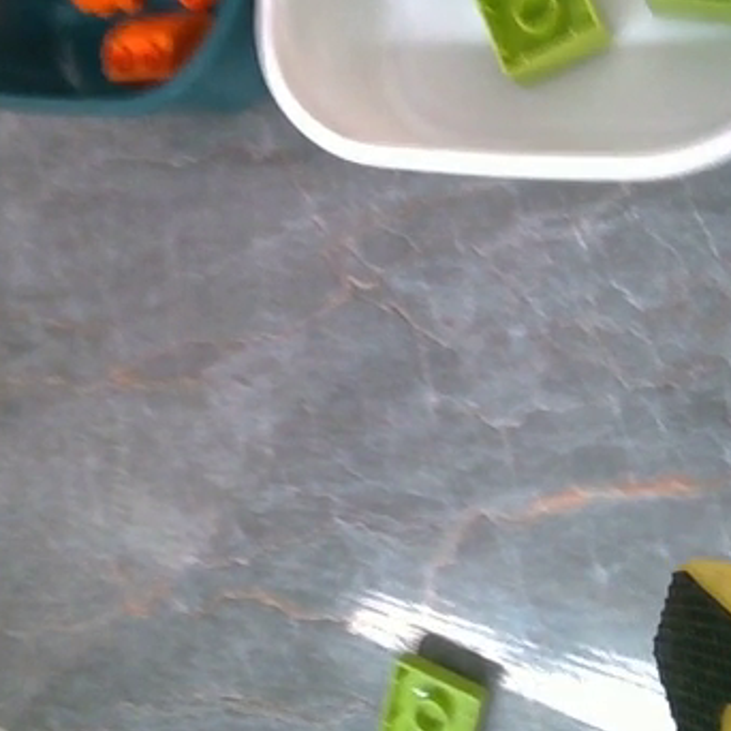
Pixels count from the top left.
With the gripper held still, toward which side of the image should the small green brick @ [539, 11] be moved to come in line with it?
left

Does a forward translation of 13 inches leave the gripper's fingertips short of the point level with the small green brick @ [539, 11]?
no

